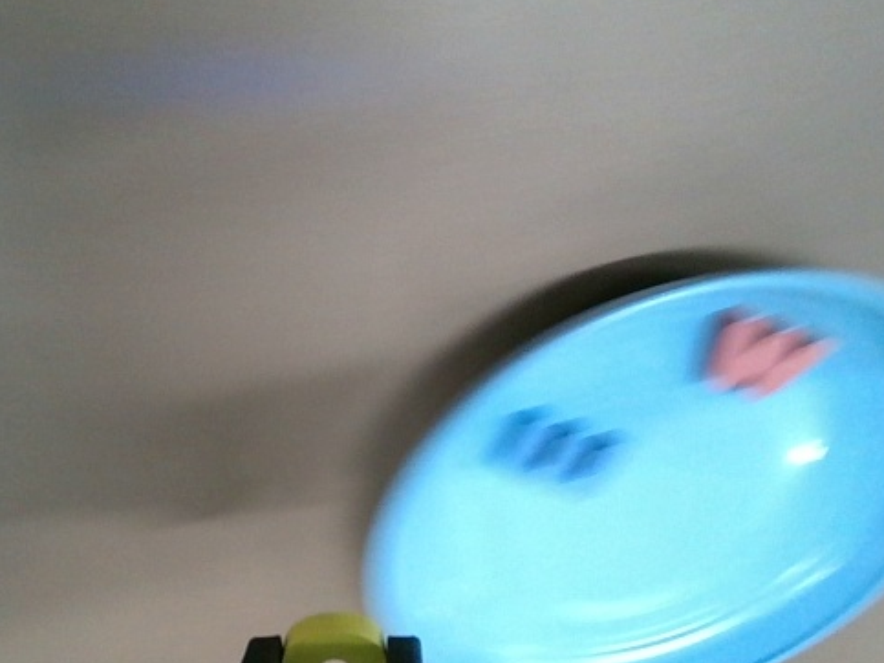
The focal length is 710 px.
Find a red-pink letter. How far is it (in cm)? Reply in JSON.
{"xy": [758, 348], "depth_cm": 20.5}
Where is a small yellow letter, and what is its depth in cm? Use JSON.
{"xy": [334, 630], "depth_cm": 14.8}
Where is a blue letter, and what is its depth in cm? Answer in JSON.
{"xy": [546, 444], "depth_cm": 22.3}
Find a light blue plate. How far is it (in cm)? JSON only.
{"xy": [672, 500], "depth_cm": 25.2}
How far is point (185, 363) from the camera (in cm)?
20.1
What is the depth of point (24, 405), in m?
0.20
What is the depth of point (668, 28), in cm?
16.4
